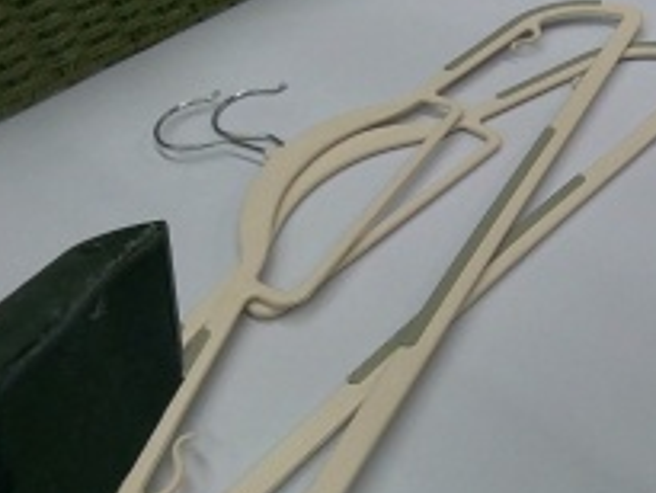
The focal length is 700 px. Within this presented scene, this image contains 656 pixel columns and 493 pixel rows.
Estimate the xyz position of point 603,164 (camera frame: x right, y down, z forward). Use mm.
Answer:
(131, -39, 316)

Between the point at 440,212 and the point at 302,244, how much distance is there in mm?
64

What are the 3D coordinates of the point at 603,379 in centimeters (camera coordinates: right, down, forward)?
(9.9, 4.8, 24.1)

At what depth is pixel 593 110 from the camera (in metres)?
0.35

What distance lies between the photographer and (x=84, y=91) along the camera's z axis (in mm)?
443

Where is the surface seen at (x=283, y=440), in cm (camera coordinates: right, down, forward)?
(-1.4, 6.7, 25.0)

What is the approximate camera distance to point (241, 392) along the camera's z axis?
0.27 meters

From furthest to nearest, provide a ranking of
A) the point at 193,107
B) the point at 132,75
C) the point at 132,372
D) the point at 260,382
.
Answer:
the point at 132,75
the point at 193,107
the point at 260,382
the point at 132,372

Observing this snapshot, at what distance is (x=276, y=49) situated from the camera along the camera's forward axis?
1.460 feet

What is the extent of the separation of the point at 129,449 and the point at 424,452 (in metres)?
0.17

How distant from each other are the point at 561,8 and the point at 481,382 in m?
0.27

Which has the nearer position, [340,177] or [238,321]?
[238,321]

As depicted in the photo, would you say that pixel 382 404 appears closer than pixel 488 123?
Yes

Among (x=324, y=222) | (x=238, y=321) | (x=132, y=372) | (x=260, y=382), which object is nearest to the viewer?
(x=132, y=372)

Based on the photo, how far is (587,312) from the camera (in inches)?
10.33

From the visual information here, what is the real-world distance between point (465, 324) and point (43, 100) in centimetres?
30.6

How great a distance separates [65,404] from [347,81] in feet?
1.16

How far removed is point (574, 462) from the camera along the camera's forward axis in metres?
0.22

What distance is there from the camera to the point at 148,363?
8.8 centimetres

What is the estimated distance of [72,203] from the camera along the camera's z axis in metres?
0.37

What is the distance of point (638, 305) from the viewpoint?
0.853 ft

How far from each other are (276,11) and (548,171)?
0.25 meters

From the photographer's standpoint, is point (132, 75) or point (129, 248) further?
point (132, 75)
